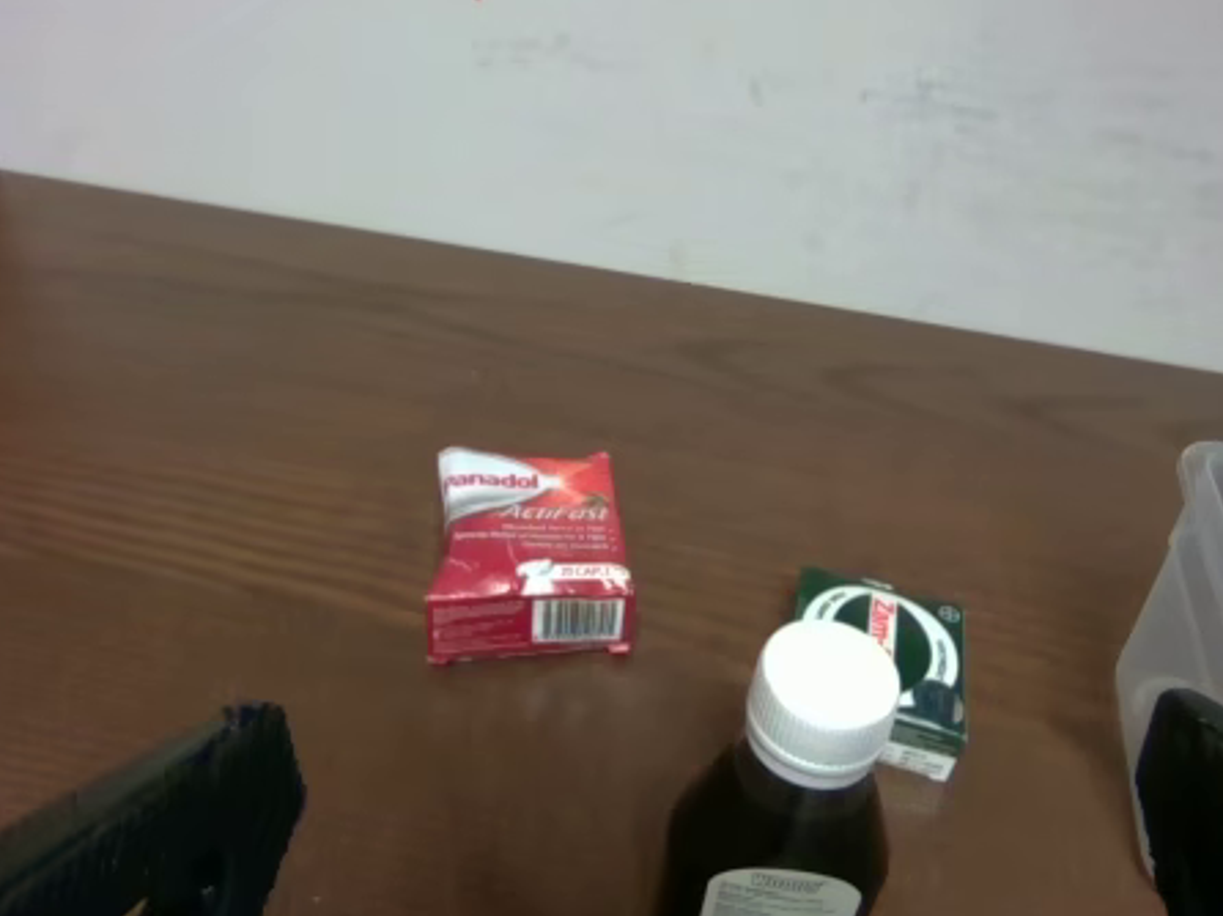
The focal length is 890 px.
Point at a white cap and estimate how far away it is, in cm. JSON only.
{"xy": [821, 703], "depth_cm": 17.4}
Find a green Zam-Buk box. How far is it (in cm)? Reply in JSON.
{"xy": [914, 626], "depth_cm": 31.7}
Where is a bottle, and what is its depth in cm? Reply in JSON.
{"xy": [780, 826], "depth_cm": 18.5}
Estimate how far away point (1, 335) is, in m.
0.451
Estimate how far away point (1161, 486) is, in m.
0.477
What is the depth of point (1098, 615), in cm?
38.0
